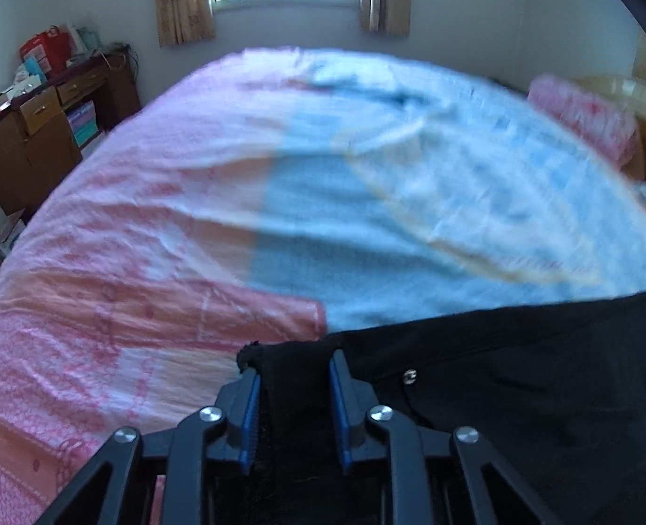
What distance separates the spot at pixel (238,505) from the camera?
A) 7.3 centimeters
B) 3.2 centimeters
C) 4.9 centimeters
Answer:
A) 7.3 centimeters
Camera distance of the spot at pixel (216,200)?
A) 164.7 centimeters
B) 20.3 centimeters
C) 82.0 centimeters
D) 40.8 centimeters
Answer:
B) 20.3 centimeters
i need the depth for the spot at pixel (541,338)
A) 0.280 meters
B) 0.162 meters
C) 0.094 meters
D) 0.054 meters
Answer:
B) 0.162 meters
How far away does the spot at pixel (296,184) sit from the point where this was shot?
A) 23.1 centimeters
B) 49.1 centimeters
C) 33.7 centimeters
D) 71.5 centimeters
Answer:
A) 23.1 centimeters
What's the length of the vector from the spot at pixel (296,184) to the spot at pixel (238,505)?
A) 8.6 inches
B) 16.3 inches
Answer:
A) 8.6 inches
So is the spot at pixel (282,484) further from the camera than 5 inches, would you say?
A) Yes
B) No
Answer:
B) No
